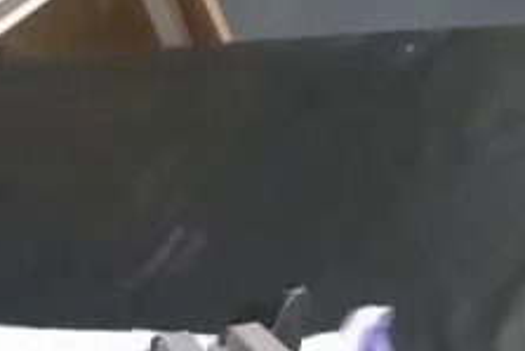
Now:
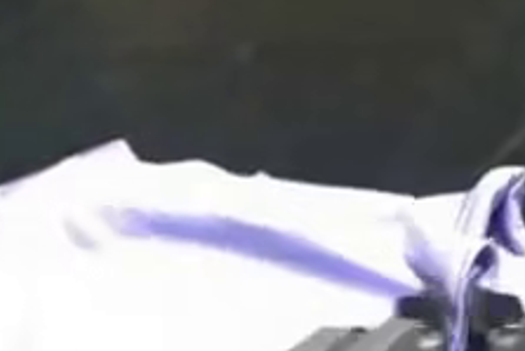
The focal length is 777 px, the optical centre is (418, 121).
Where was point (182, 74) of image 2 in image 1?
out of view
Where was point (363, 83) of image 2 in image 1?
[47, 221]
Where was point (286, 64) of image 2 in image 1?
out of view
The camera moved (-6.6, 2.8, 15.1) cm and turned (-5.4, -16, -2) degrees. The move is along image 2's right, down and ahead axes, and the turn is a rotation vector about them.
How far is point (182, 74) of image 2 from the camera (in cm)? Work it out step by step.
In image 1: out of view, so can't triangulate
Depth by eye ≈ 49.6 cm
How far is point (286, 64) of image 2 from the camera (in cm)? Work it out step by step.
In image 1: out of view, so can't triangulate
Depth by eye ≈ 45.2 cm
